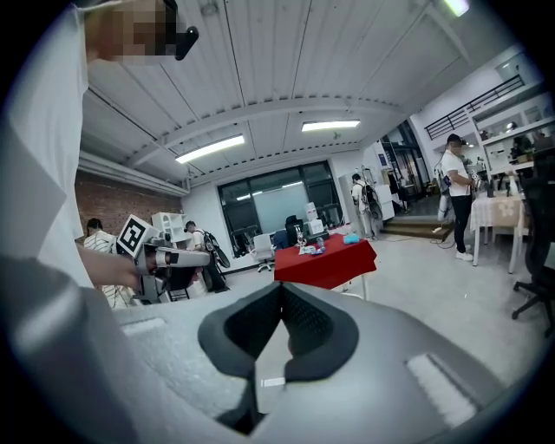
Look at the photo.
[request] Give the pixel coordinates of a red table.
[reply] (325, 260)
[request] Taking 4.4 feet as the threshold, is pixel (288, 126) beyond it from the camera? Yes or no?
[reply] Yes
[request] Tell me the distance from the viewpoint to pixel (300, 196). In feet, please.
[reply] 13.2
